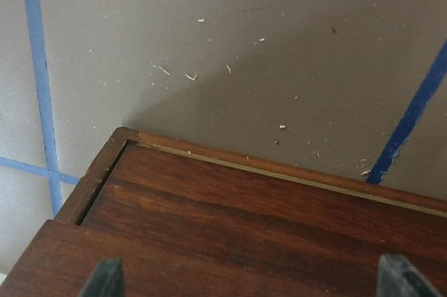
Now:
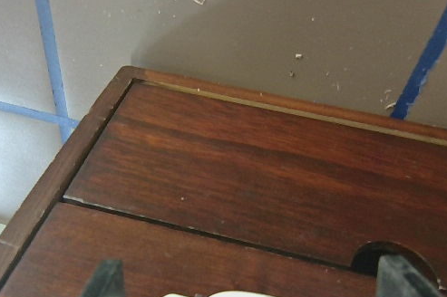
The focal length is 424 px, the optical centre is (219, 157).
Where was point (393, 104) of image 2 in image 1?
[369, 171]
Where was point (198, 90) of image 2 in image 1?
[188, 152]
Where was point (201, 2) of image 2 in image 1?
[193, 78]
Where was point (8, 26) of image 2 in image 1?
[5, 88]
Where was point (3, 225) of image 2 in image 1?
out of view
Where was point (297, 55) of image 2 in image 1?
[281, 126]
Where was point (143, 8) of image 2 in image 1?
[138, 79]
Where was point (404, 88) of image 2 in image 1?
[378, 157]
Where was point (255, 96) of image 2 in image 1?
[241, 160]
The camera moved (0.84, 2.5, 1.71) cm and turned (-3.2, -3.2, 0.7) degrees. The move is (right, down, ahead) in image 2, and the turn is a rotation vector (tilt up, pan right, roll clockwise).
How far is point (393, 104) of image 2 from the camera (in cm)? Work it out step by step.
Match in image 1: (369, 171)
Lens distortion: small
With the camera's turn undone = (369, 171) rotated by (3.2, 3.2, -0.7) degrees = (396, 145)
Parallax in y = 145 - 104 = 41 px
Pixels from centre = 145 - 157 = -12 px
Depth = (focal length * move down - pixels from centre * move ahead) / parallax = (424 * 2.5 - (-12) * 1.71) / 41 = (1060 - (-20.52)) / 41 = 1080.52 / 41 = 26.4 cm
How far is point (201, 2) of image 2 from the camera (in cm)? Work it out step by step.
Match in image 1: (193, 78)
Lens distortion: small
With the camera's turn undone = (193, 78) rotated by (3.2, 3.2, -0.7) degrees = (215, 54)
Parallax in y = 54 - 2 = 52 px
Pixels from centre = 54 - 157 = -103 px
Depth = (focal length * move down - pixels from centre * move ahead) / parallax = (424 * 2.5 - (-103) * 1.71) / 52 = (1060 - (-176.13)) / 52 = 1236.13 / 52 = 23.8 cm
